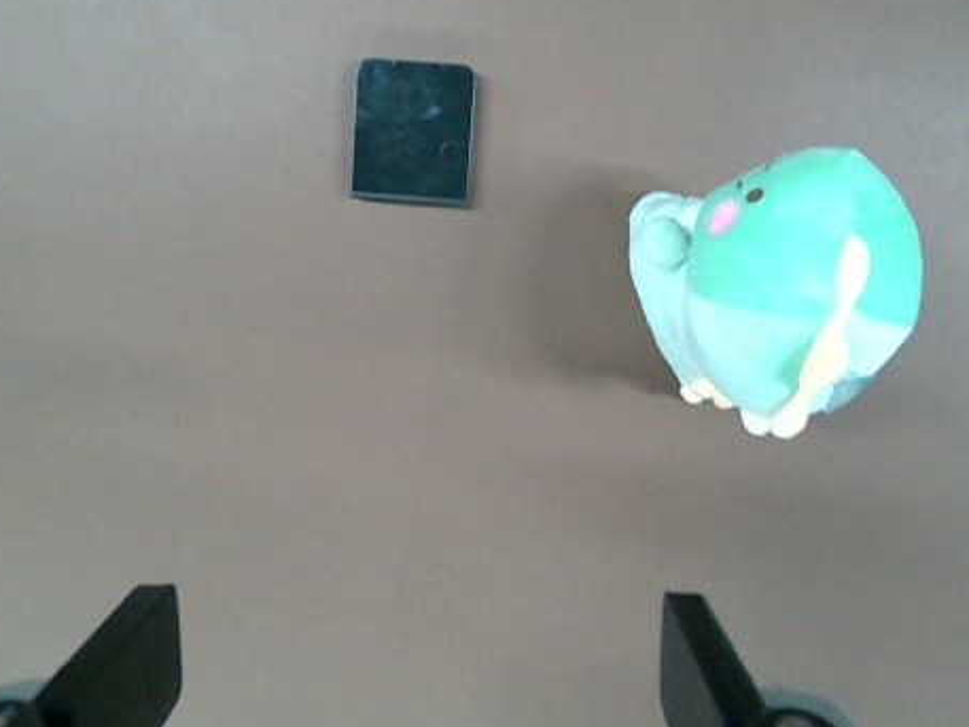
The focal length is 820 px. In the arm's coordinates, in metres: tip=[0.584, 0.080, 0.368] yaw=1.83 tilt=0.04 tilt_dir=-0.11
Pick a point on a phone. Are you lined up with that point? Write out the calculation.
Phone: at (414, 107)
Spot straight below the gripper: (469, 315)
Offset right in the image ≈ -0.031 m
Offset up in the image ≈ 0.130 m
Image right, in the arm's axes = (cos(yaw), sin(yaw)) = (cos(1.83), sin(1.83)) = (-0.256, 0.967)
Image up, in the arm's axes = (-sin(yaw), cos(yaw)) = (-0.967, -0.256)
Move = offset right × image right + offset up × image up = -0.031 × (-0.256, 0.967) + 0.130 × (-0.967, -0.256) = (-0.118, -0.063) m
Target = tip + move = (0.584, 0.080) + (-0.118, -0.063) = (0.466, 0.017) m
Distance to move = √((-0.118)² + (-0.063)²) = 0.134 m
Lined up (within 0.02 m)? 0.134 ≥ 0.02, so no
